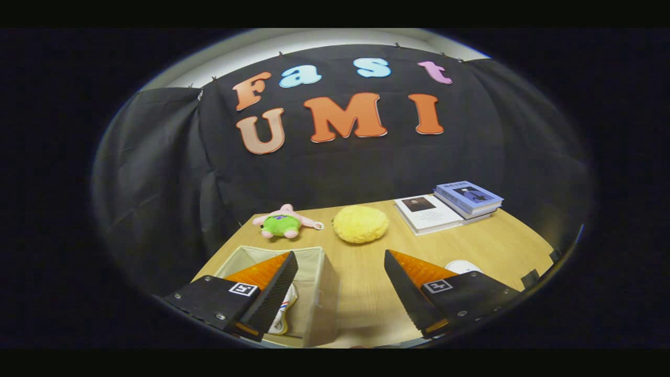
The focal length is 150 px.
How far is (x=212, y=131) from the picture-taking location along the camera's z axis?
23.32 inches

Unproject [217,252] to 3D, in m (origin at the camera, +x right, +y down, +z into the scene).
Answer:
(-0.424, 0.249, 0.390)

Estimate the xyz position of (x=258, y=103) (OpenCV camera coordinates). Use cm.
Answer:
(-36.6, -41.9, 58.7)

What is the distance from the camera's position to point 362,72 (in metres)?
0.525

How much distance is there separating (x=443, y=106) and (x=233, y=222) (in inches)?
54.89

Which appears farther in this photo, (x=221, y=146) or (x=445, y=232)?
(x=221, y=146)

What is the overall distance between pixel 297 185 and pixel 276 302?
650mm

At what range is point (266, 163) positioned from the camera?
0.681 m

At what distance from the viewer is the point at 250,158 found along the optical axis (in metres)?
0.679

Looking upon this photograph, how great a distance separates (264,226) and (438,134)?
0.890m

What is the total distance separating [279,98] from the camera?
58.0cm

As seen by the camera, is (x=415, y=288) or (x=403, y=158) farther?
(x=403, y=158)

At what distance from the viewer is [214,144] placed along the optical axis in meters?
0.623

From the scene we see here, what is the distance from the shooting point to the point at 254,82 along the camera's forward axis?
54.9cm

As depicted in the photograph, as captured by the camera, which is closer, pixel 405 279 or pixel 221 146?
pixel 405 279

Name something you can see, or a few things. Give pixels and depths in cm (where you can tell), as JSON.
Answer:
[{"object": "desk", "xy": [471, 246]}, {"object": "storage box", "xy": [319, 293], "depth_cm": 15.6}]

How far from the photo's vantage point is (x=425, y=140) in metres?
0.592

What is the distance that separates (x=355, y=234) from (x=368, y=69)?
706mm
